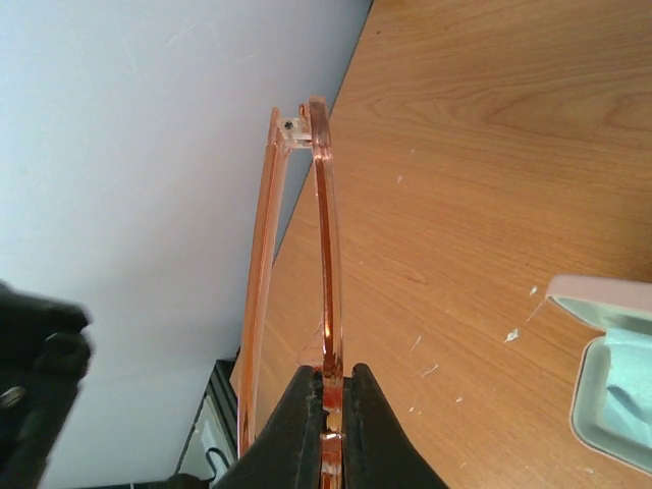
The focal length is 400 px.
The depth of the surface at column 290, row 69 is 26 inches.
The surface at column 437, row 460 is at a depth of 13 inches.
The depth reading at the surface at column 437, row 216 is 16 inches.
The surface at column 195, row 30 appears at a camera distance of 23 inches.
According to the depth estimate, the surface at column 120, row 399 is 28 inches from the camera.
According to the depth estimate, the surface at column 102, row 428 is 28 inches from the camera.
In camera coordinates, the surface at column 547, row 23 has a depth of 14 inches.
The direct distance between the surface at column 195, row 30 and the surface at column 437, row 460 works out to 24 inches.
